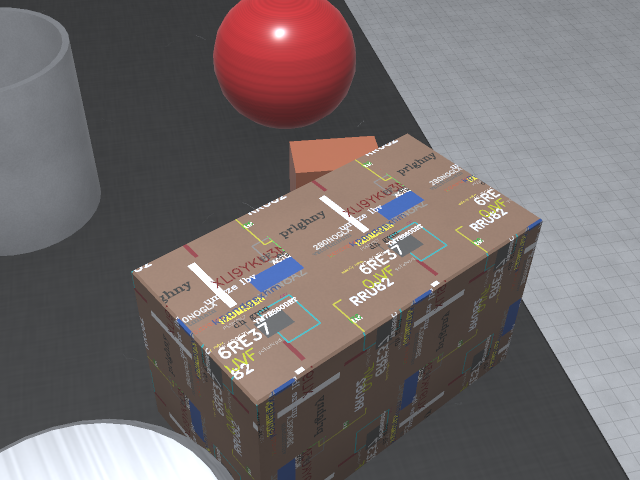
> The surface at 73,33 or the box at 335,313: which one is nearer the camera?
The box at 335,313.
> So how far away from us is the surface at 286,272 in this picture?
26.6 cm.
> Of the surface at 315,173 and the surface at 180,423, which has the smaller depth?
The surface at 180,423.
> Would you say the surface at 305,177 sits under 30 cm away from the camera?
No.
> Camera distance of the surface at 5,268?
37.7 cm.
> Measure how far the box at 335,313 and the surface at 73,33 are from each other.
37.7 cm.
